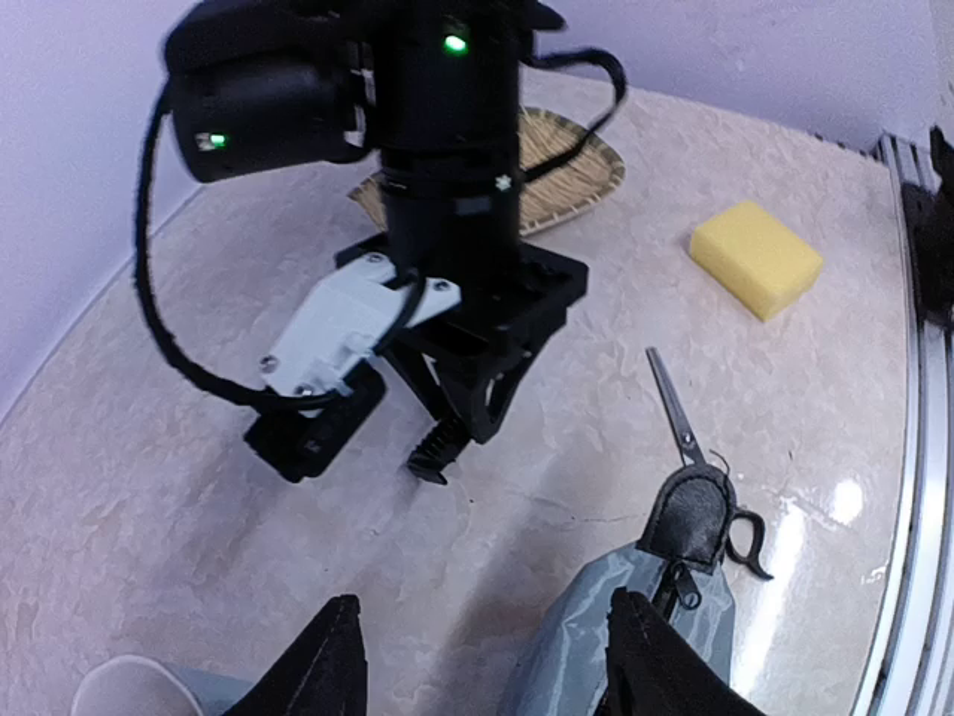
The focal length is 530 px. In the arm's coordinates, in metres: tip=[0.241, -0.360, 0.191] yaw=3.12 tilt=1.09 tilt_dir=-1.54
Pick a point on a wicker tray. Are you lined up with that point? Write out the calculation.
Wicker tray: pixel (541, 209)
Going straight down, the gripper lands at: (525, 662)
Error right in the picture ≈ 0.036 m
Error up in the picture ≈ 0.325 m
Picture right, in the arm's axes = (cos(yaw), sin(yaw)) = (cos(3.12), sin(3.12)) = (-1.000, 0.022)
Picture up, in the arm's axes = (-sin(yaw), cos(yaw)) = (-0.022, -1.000)
Move = error right × picture right + error up × picture up = 0.036 × (-1.000, 0.022) + 0.325 × (-0.022, -1.000) = (-0.043, -0.324) m
New position = tip + move = (0.241, -0.360) + (-0.043, -0.324) = (0.198, -0.684) m
Distance to move = √((-0.043)² + (-0.324)²) = 0.327 m
Lined up (within 0.02 m)? 0.327 ≥ 0.02, so no
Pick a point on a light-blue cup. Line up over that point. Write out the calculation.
Light-blue cup: pixel (130, 685)
Going straight down, the gripper lands at: (525, 662)
Error right in the picture ≈ -0.167 m
Error up in the picture ≈ -0.031 m
Picture right, in the arm's axes = (cos(yaw), sin(yaw)) = (cos(3.12), sin(3.12)) = (-1.000, 0.022)
Picture up, in the arm's axes = (-sin(yaw), cos(yaw)) = (-0.022, -1.000)
Move = error right × picture right + error up × picture up = -0.167 × (-1.000, 0.022) + (-0.031) × (-0.022, -1.000) = (0.168, 0.027) m
New position = tip + move = (0.241, -0.360) + (0.168, 0.027) = (0.409, -0.333) m
Distance to move = √(0.168² + 0.027²) = 0.170 m
Lined up to begin with (within 0.02 m)? 0.170 ≥ 0.02, so no
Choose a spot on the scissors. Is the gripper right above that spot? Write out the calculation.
Scissors: pixel (690, 451)
Going straight down, the gripper lands at: (525, 662)
Error right in the picture ≈ 0.107 m
Error up in the picture ≈ 0.112 m
Picture right, in the arm's axes = (cos(yaw), sin(yaw)) = (cos(3.12), sin(3.12)) = (-1.000, 0.022)
Picture up, in the arm's axes = (-sin(yaw), cos(yaw)) = (-0.022, -1.000)
Move = error right × picture right + error up × picture up = 0.107 × (-1.000, 0.022) + 0.112 × (-0.022, -1.000) = (-0.109, -0.110) m
New position = tip + move = (0.241, -0.360) + (-0.109, -0.110) = (0.132, -0.470) m
Distance to move = √((-0.109)² + (-0.110)²) = 0.155 m
Lined up (within 0.02 m)? 0.155 ≥ 0.02, so no
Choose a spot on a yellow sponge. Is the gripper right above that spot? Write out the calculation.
Yellow sponge: pixel (753, 254)
Going straight down, the gripper lands at: (525, 662)
Error right in the picture ≈ 0.185 m
Error up in the picture ≈ 0.243 m
Picture right, in the arm's axes = (cos(yaw), sin(yaw)) = (cos(3.12), sin(3.12)) = (-1.000, 0.022)
Picture up, in the arm's axes = (-sin(yaw), cos(yaw)) = (-0.022, -1.000)
Move = error right × picture right + error up × picture up = 0.185 × (-1.000, 0.022) + 0.243 × (-0.022, -1.000) = (-0.190, -0.239) m
New position = tip + move = (0.241, -0.360) + (-0.190, -0.239) = (0.051, -0.599) m
Distance to move = √((-0.190)² + (-0.239)²) = 0.305 m
Lined up (within 0.02 m)? 0.305 ≥ 0.02, so no
